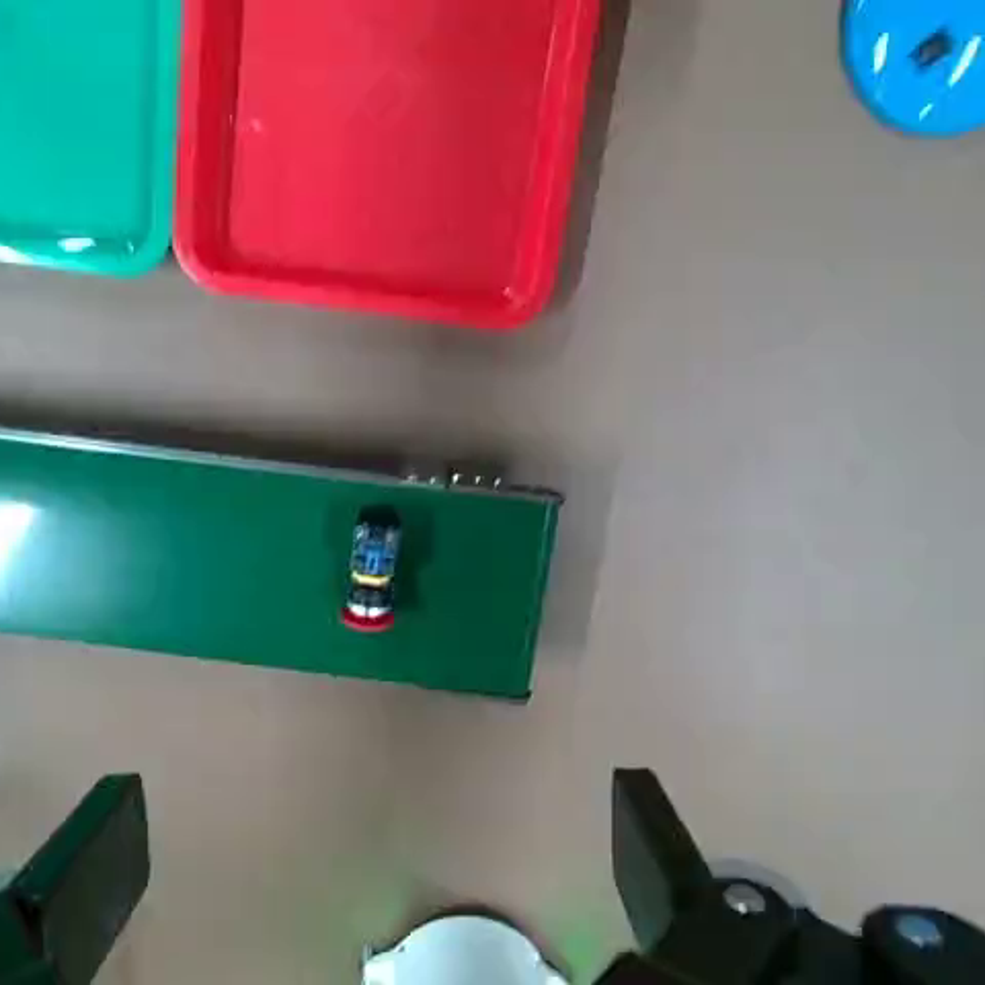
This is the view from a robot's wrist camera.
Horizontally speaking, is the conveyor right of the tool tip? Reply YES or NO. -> NO.
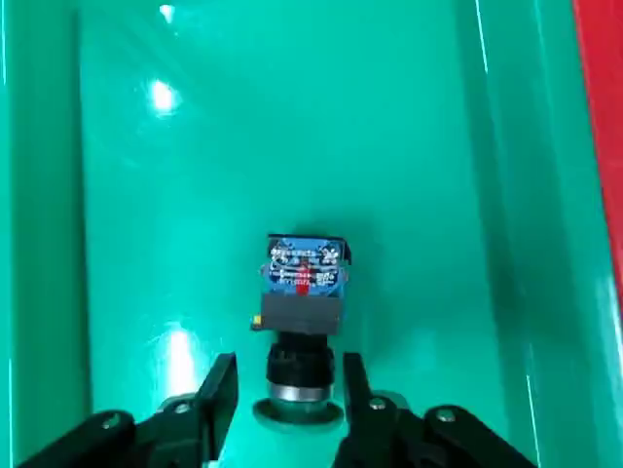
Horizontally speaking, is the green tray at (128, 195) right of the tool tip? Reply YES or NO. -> NO.
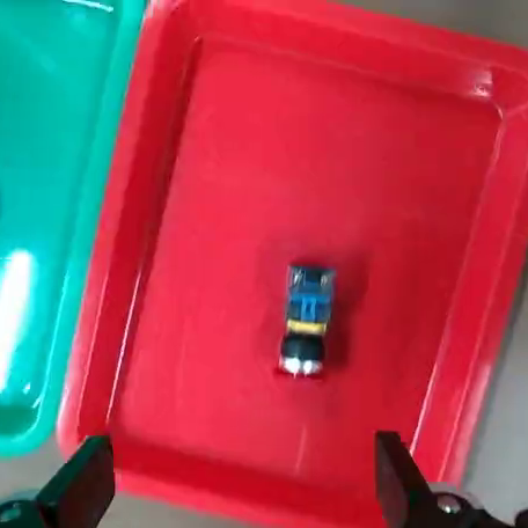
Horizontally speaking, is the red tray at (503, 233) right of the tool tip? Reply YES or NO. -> YES.
